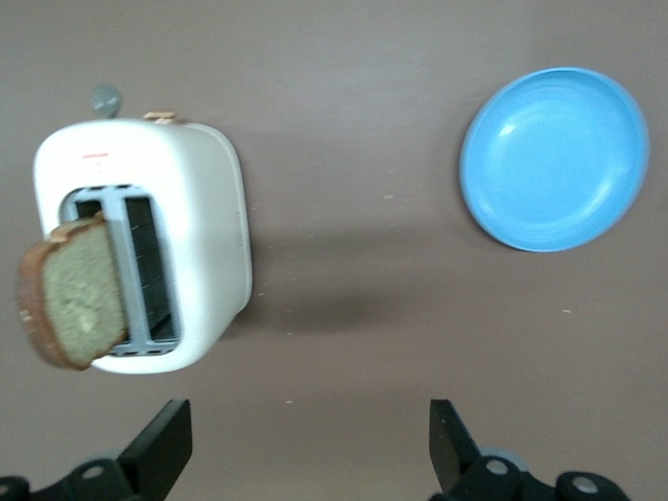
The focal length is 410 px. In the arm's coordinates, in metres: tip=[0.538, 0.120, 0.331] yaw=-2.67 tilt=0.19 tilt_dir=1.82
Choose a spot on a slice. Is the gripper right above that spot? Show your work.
Slice: at (70, 303)
Going straight down, the gripper lands at: (340, 232)
Offset right in the picture ≈ -0.191 m
Offset up in the picture ≈ -0.005 m
Picture right, in the arm's axes = (cos(yaw), sin(yaw)) = (cos(-2.67), sin(-2.67)) = (-0.891, -0.454)
Picture up, in the arm's axes = (-sin(yaw), cos(yaw)) = (0.454, -0.891)
Move = offset right × picture right + offset up × picture up = -0.191 × (-0.891, -0.454) + (-0.005) × (0.454, -0.891) = (0.168, 0.091) m
Goal = tip + move = (0.538, 0.120) + (0.168, 0.091) = (0.706, 0.211) m
Distance to move = √(0.168² + 0.091²) = 0.191 m
Lined up (within 0.02 m)? 0.191 ≥ 0.02, so no
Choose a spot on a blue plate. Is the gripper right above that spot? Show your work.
Blue plate: at (555, 151)
Going straight down, the gripper lands at: (340, 232)
Offset right in the picture ≈ 0.244 m
Offset up in the picture ≈ 0.091 m
Picture right, in the arm's axes = (cos(yaw), sin(yaw)) = (cos(-2.67), sin(-2.67)) = (-0.891, -0.454)
Picture up, in the arm's axes = (-sin(yaw), cos(yaw)) = (0.454, -0.891)
Move = offset right × picture right + offset up × picture up = 0.244 × (-0.891, -0.454) + 0.091 × (0.454, -0.891) = (-0.176, -0.192) m
Goal = tip + move = (0.538, 0.120) + (-0.176, -0.192) = (0.362, -0.072) m
Distance to move = √((-0.176)² + (-0.192)²) = 0.260 m
Lined up (within 0.02 m)? 0.260 ≥ 0.02, so no
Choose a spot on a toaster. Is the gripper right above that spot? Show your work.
Toaster: at (161, 176)
Going straight down, the gripper lands at: (340, 232)
Offset right in the picture ≈ -0.134 m
Offset up in the picture ≈ 0.082 m
Picture right, in the arm's axes = (cos(yaw), sin(yaw)) = (cos(-2.67), sin(-2.67)) = (-0.891, -0.454)
Picture up, in the arm's axes = (-sin(yaw), cos(yaw)) = (0.454, -0.891)
Move = offset right × picture right + offset up × picture up = -0.134 × (-0.891, -0.454) + 0.082 × (0.454, -0.891) = (0.157, -0.012) m
Goal = tip + move = (0.538, 0.120) + (0.157, -0.012) = (0.695, 0.108) m
Distance to move = √(0.157² + (-0.012)²) = 0.157 m
Lined up (within 0.02 m)? 0.157 ≥ 0.02, so no
